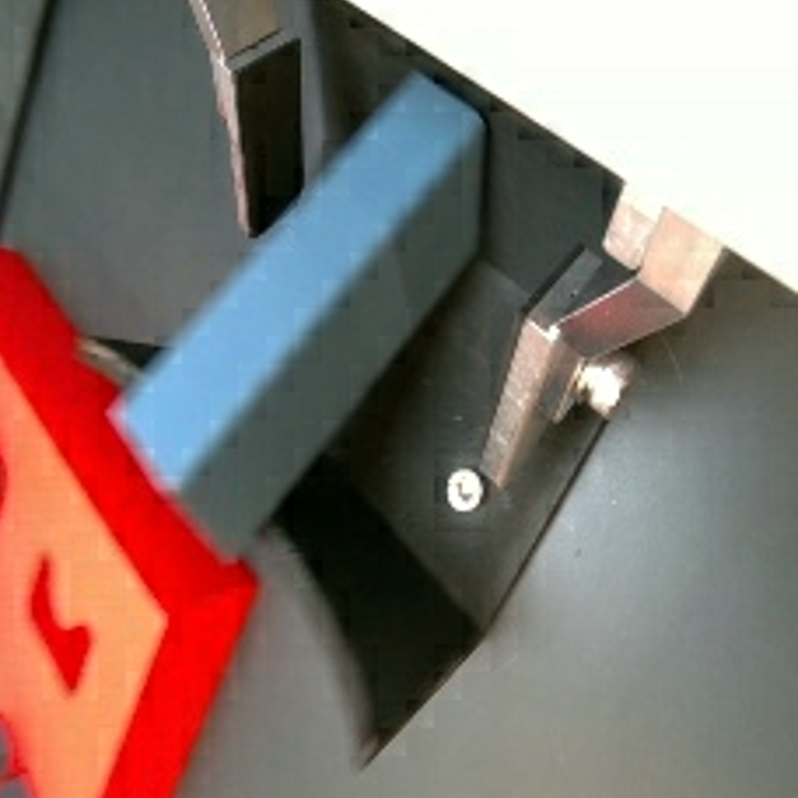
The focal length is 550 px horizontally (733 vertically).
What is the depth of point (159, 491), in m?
0.23
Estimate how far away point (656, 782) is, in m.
0.15
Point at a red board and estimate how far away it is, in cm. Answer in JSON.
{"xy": [103, 631], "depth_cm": 20.0}
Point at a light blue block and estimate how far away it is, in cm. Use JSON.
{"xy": [260, 379], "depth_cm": 11.9}
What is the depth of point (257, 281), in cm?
12.7
